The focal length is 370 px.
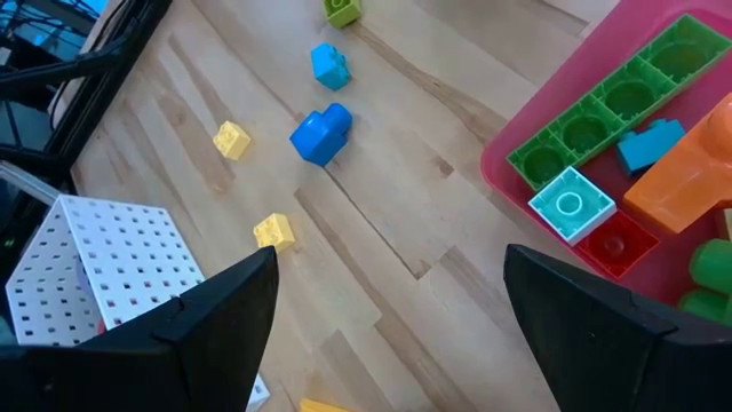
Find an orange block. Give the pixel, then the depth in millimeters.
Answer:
(686, 172), 181 millimeters

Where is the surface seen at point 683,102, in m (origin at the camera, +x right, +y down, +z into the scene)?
(0.206, -0.066, 0.237)

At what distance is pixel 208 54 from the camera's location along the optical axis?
0.499m

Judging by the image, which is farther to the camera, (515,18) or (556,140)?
(515,18)

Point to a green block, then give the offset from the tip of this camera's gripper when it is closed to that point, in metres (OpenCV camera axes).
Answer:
(606, 97), offset (0.144, -0.086, 0.126)

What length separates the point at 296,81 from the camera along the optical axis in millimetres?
410

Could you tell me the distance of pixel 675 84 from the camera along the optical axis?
0.210 meters

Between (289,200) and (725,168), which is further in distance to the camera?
(289,200)

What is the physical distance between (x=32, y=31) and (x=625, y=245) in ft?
6.513

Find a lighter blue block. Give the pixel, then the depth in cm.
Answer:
(331, 66), 34.8 cm

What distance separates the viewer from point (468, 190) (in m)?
0.300

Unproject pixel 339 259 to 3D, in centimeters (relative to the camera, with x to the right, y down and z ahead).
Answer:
(-2.3, 5.2, 35.1)

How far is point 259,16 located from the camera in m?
0.458

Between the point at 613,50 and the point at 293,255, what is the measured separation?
0.320 metres

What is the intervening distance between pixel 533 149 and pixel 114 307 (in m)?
0.367

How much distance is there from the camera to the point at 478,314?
0.927ft

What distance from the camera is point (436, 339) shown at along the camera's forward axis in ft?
0.970

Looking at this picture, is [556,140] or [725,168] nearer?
[725,168]

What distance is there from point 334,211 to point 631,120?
0.243m

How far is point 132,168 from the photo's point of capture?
1.807 ft
